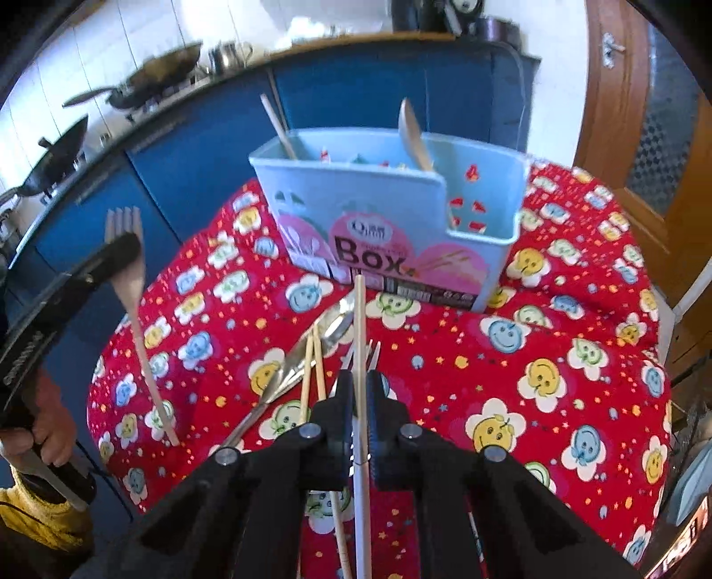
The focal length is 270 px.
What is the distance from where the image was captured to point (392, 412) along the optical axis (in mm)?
87

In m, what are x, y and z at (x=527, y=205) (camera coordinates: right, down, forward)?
(0.197, -0.120, 0.255)

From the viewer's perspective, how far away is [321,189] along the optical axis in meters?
0.161

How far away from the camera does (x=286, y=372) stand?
0.189 metres

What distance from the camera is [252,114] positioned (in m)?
0.489

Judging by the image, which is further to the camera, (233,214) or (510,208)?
(233,214)

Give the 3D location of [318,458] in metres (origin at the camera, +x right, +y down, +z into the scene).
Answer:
(-0.011, 0.042, 0.068)

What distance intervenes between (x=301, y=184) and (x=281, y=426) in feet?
0.535

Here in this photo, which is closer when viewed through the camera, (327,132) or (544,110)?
(327,132)

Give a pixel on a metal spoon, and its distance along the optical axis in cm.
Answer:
[312, 356], 19.0 cm

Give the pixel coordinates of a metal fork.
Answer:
(374, 359)

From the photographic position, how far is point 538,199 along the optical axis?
0.858 feet

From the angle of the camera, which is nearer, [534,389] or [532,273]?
[534,389]

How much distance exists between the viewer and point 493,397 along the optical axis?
0.504 feet

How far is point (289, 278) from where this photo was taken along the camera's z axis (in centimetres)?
24.3

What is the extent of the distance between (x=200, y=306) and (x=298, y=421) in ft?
0.541

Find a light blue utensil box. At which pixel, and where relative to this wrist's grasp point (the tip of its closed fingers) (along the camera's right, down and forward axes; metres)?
(392, 223), offset (0.021, -0.089, 0.031)

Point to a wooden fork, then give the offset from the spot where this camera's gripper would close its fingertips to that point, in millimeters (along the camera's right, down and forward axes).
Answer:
(127, 272), offset (-138, -59, -10)

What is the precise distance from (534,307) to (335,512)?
219 mm

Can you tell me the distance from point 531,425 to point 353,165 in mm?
192

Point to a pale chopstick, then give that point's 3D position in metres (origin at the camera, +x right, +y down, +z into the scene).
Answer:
(359, 321), at (0.001, 0.006, 0.138)

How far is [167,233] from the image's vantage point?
567mm
